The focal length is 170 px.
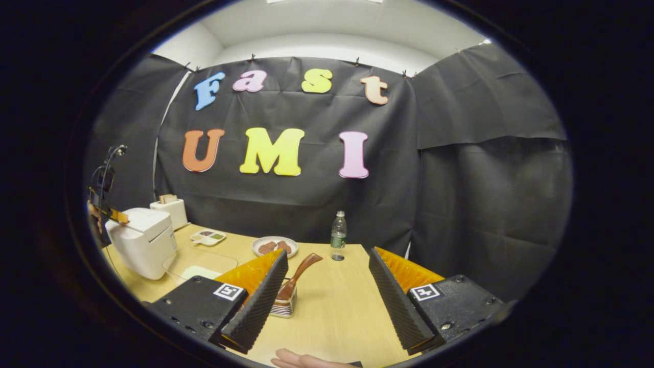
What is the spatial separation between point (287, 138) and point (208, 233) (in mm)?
705

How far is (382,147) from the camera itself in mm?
888

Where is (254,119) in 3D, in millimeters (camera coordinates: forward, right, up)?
(797, -422, 442)

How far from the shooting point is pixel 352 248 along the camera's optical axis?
2.316 feet

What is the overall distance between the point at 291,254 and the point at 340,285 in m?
0.250

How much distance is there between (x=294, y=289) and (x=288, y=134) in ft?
2.666

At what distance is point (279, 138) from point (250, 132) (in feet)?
0.593

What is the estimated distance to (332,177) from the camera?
0.850 metres

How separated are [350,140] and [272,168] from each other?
458mm

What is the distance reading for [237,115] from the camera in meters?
0.771

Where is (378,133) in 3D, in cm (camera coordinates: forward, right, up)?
(85.6, 28.8, 34.6)

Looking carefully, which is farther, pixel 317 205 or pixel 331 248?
pixel 317 205

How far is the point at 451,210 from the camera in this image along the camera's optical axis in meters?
0.649

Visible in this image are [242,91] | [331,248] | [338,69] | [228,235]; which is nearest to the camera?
[331,248]

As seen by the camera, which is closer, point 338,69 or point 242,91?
point 242,91

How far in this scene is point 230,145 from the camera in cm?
77.9

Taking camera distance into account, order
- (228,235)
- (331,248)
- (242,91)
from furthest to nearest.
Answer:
(242,91) > (228,235) > (331,248)

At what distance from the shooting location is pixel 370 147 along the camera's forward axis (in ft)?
2.822

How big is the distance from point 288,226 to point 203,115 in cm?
96.1

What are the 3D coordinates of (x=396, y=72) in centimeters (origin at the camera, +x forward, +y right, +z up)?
(87.2, 52.7, 100.2)

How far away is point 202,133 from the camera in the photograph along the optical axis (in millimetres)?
725

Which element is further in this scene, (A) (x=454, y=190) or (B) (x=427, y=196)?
(B) (x=427, y=196)

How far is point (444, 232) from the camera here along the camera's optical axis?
66.6 cm
